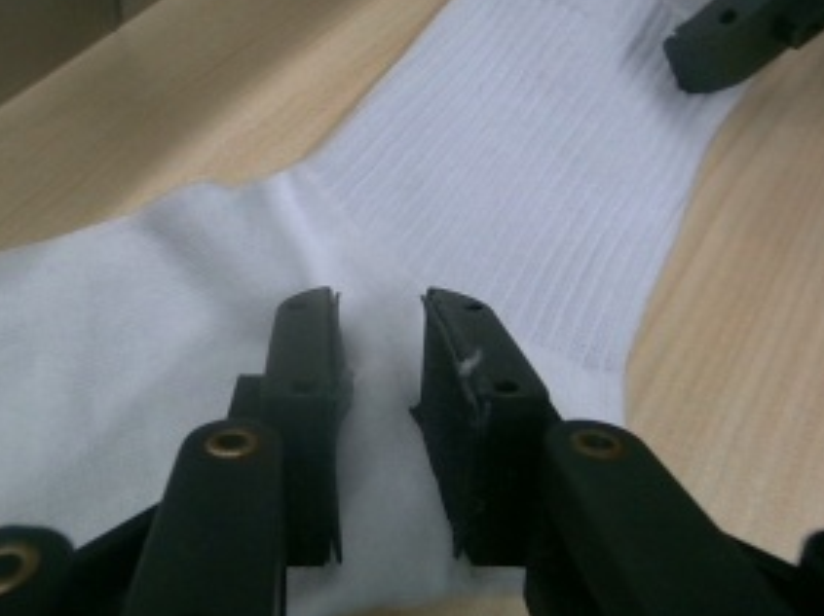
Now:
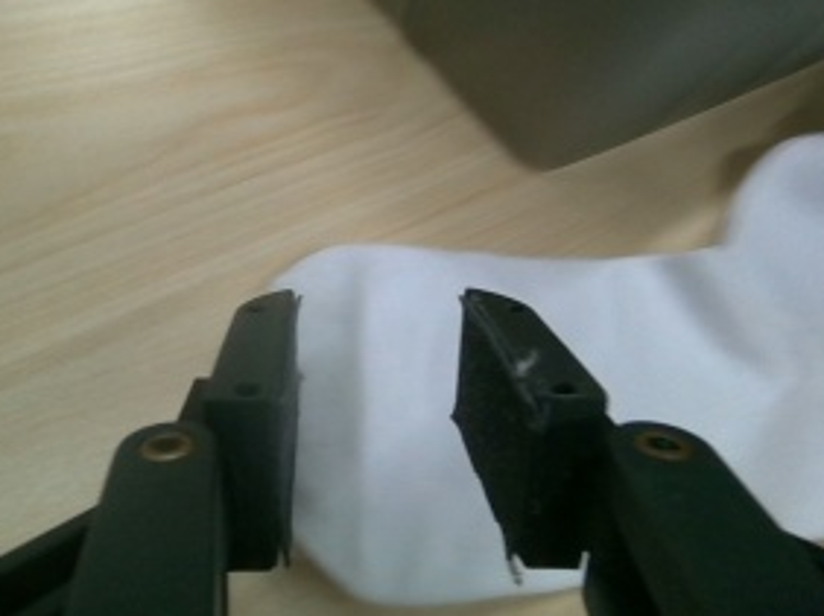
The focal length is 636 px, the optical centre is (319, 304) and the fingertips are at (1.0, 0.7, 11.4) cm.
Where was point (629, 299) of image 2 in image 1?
[101, 280]
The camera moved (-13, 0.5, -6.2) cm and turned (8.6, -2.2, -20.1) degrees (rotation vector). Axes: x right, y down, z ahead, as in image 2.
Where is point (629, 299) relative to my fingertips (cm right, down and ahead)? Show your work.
In image 1: (101, 280)
Lens distortion: small
Corrected for the turn = (101, 280) rotated by (-8.6, 2.2, 20.1) degrees = (133, 305)
Parallax in x = 133 - 629 = -496 px
Pixels from centre = 133 - 319 = -186 px
Depth = (focal length * move right - pixels from centre * move ahead) / parallax = (636 * (-13) - (-186) * (-6.2)) / (-496) = (-8268 - 1153.2) / (-496) = -9421.2 / (-496) = 19.0 cm
Right of the camera = (x - centre x) * depth / focal length = (629 - 319) * 19.0 / 636 = 9.3 cm
Down from the camera = (y - centre y) * depth / focal length = (299 - 304) * 19.0 / 636 = -0.1 cm
Offset = (right, down, depth) - fingertips = (9.3, -0.1, 19.0) - (1.0, 0.7, 11.4) = (8.3, -0.8, 7.6) cm
Between the fingers? no
